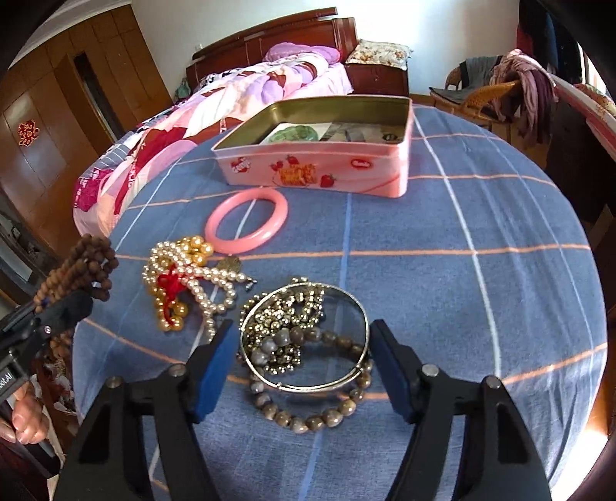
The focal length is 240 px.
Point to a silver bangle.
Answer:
(304, 339)

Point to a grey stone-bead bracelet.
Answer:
(300, 424)

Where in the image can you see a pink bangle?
(246,222)

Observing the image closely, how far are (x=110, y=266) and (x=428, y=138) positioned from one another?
1.059ft

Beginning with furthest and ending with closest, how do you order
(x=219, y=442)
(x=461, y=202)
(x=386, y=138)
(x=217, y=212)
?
1. (x=386, y=138)
2. (x=217, y=212)
3. (x=461, y=202)
4. (x=219, y=442)

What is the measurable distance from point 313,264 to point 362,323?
0.172 feet

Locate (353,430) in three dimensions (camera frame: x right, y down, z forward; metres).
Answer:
(0.025, 0.080, 0.090)

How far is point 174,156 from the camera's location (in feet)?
1.74

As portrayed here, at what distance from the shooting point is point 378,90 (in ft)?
5.00

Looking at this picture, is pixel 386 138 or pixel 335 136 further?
pixel 335 136

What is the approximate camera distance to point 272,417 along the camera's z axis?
0.10 m

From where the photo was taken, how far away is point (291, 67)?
102.1 centimetres

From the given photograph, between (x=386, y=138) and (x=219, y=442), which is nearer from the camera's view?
(x=219, y=442)

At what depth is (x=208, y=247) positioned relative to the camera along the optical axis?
0.17m

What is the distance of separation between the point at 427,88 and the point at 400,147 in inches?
95.26

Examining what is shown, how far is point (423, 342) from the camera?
0.11 m

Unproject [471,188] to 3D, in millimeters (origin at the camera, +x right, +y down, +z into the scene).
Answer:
(150, -65, 161)

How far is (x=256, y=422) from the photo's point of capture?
4.04 inches

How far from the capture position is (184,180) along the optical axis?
285 millimetres

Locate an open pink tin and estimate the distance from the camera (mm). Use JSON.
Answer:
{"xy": [320, 170], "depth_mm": 187}

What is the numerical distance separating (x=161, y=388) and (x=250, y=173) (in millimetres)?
210
